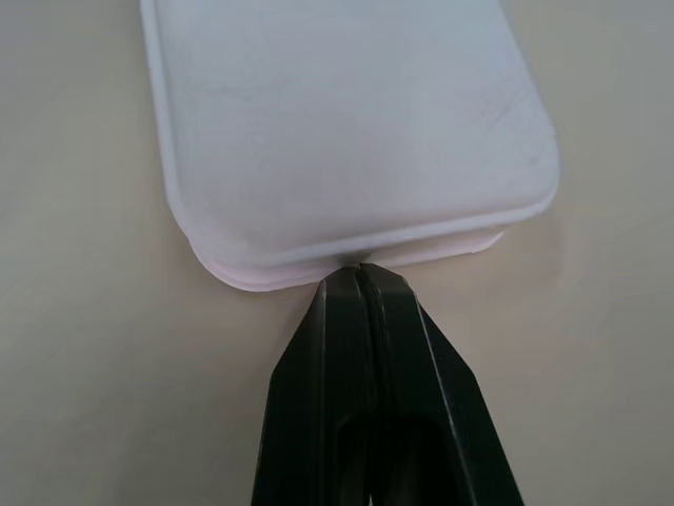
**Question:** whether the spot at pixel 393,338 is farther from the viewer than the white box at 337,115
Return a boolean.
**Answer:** false

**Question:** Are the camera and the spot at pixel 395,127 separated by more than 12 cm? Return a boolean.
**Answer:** false

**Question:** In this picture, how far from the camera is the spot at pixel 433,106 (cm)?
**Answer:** approx. 9.9 cm

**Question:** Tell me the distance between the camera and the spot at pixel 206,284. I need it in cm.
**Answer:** approx. 9.9 cm

